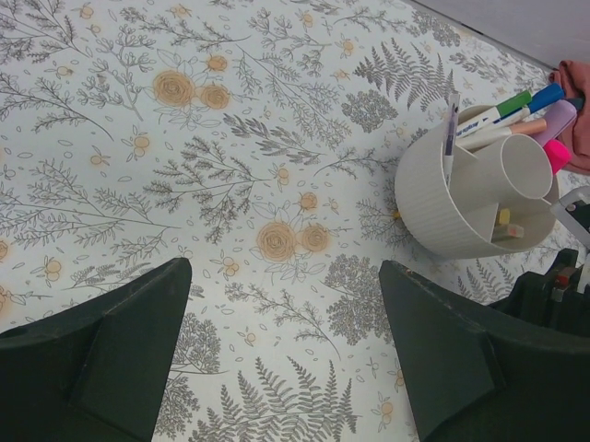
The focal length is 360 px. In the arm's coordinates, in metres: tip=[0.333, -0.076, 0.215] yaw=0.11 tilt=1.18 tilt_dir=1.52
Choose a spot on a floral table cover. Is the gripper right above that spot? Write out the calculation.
Floral table cover: at (230, 135)
Where the gripper would land: (211, 298)
Error right in the image ≈ 0.009 m
Error up in the image ≈ 0.161 m
Image right, in the arm's axes = (cos(yaw), sin(yaw)) = (cos(0.11), sin(0.11)) = (0.994, 0.110)
Image up, in the arm's axes = (-sin(yaw), cos(yaw)) = (-0.110, 0.994)
Move = error right × image right + error up × image up = 0.009 × (0.994, 0.110) + 0.161 × (-0.110, 0.994) = (-0.009, 0.161) m
Target = tip + move = (0.333, -0.076) + (-0.009, 0.161) = (0.324, 0.085) m
Distance to move = √((-0.009)² + 0.161²) = 0.161 m
Lined up (within 0.02 m)? 0.161 ≥ 0.02, so no
